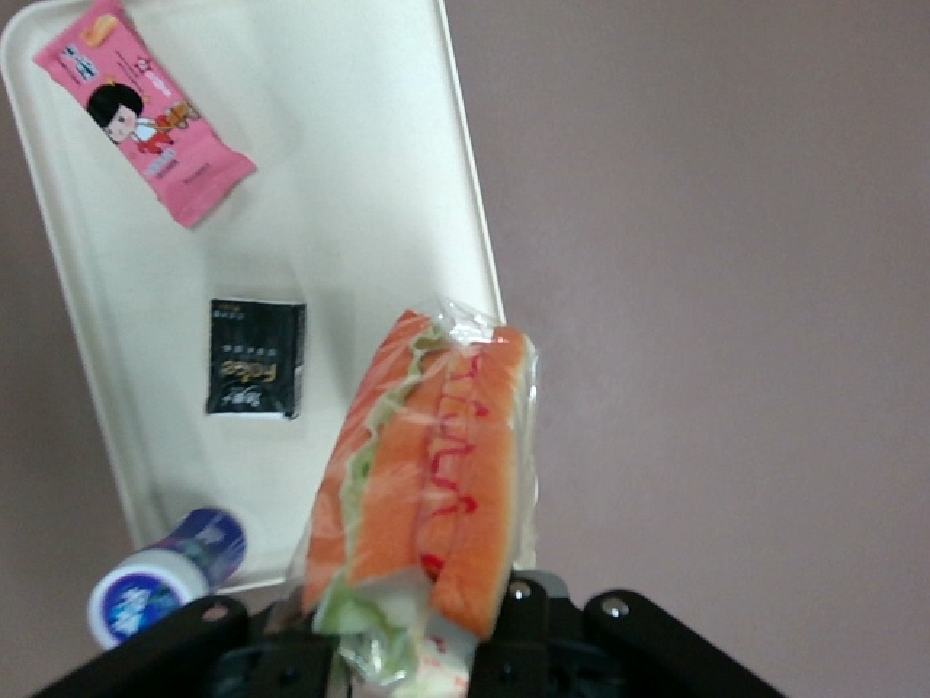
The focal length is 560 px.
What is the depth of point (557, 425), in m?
0.374
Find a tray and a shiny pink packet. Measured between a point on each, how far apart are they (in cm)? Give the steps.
Tray: at (356, 221), depth ≈ 35.4 cm
Shiny pink packet: at (98, 58), depth ≈ 30.6 cm
Difference across the image ≈ 15.6 cm
Depth difference = 35.4 - 30.6 = 4.8 cm
Distance = √(difference across the image² + depth difference²) = √(15.6² + 4.8²) = 16.3 cm
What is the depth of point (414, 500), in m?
0.112
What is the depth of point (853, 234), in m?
0.365
